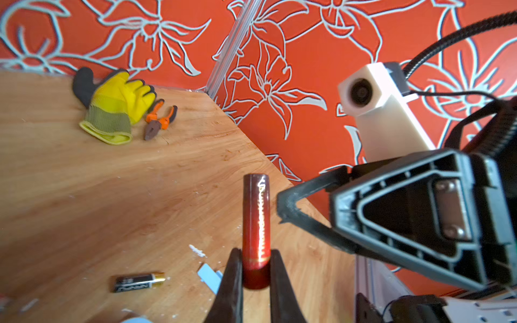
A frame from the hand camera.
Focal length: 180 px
Question: distance the black battery at (138, 282) and the red battery at (255, 220)
Give it in mm. Number only.
Answer: 209

Question: What does the red battery at (255, 220) measure across in mm? Number only.
Answer: 13

Question: Between the red battery at (255, 220) and the black battery at (138, 282), which is further from where the shot was taken?
Answer: black battery

